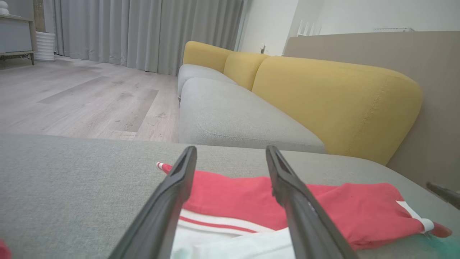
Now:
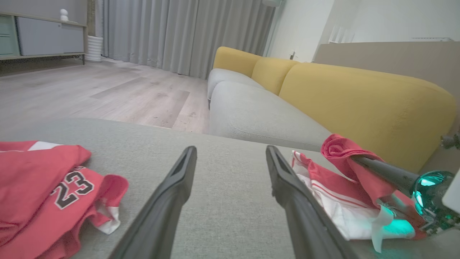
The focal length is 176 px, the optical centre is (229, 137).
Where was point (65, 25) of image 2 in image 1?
[6, 19]
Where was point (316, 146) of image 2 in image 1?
[291, 143]
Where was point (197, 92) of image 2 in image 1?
[167, 90]
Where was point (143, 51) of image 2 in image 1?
[104, 47]
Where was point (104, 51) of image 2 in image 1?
[58, 49]
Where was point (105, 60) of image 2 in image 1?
[60, 58]
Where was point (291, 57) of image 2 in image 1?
[261, 50]
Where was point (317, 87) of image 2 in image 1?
[289, 81]
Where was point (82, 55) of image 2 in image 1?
[30, 54]
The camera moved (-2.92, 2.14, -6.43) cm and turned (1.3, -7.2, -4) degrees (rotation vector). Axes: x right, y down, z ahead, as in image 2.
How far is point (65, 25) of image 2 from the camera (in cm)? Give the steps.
In image 1: (6, 19)
Lens distortion: too large to triangulate
Estimated depth ~ 180.6 cm
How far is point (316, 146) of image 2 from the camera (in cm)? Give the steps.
In image 1: (291, 143)
Lens distortion: small
Without the rotation = (291, 143) rotated by (-1.3, 7.2, 4) degrees = (316, 153)
Shift in y = 153 - 146 = 7 px, too small to triangulate
Estimated depth ~ 66.5 cm
